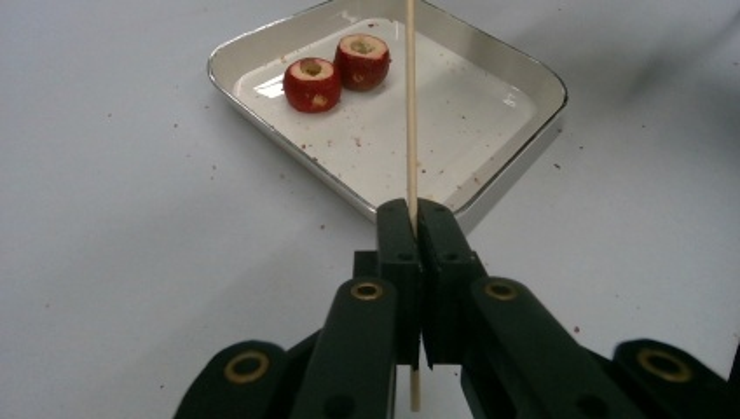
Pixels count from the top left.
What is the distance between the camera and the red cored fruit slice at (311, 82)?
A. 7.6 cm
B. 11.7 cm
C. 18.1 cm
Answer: C.
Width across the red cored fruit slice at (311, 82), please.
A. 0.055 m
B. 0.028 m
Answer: B.
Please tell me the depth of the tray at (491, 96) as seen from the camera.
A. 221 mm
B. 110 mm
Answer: A.
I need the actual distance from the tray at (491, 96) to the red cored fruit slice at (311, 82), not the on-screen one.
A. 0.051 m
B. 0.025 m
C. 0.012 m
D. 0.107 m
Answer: D.
